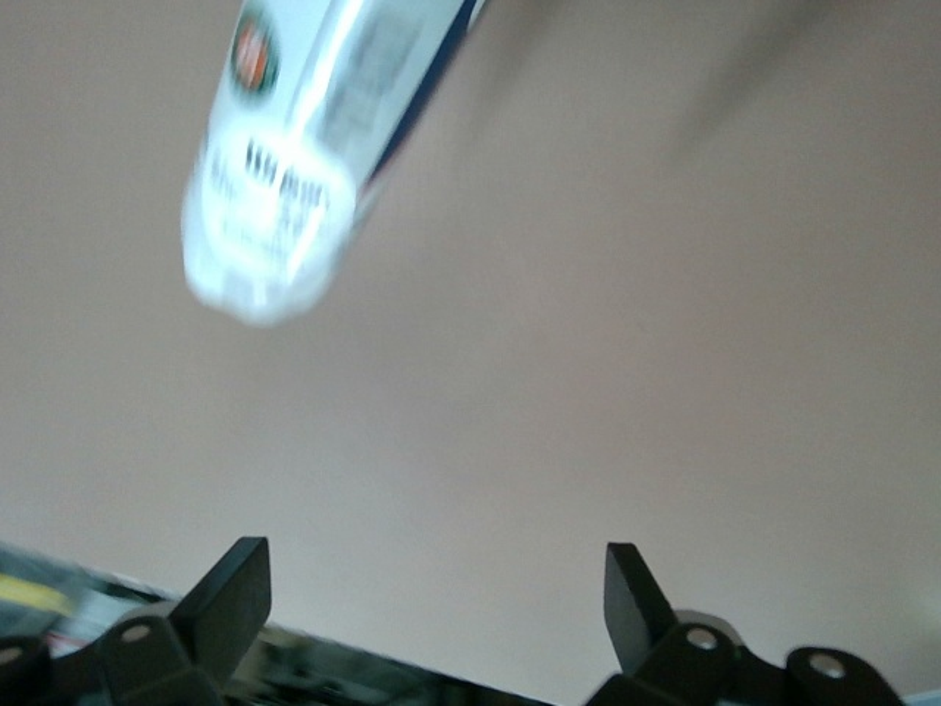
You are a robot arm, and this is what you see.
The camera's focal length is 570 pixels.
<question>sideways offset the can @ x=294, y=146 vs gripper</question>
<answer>Roughly 5.5 cm left.</answer>
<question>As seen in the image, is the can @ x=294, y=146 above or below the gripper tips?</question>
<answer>The can @ x=294, y=146 appears above the gripper tips in the image.</answer>
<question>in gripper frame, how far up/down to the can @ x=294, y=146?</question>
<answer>It's 13.5 cm up.</answer>
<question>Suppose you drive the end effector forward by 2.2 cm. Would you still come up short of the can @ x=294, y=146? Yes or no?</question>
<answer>Yes</answer>
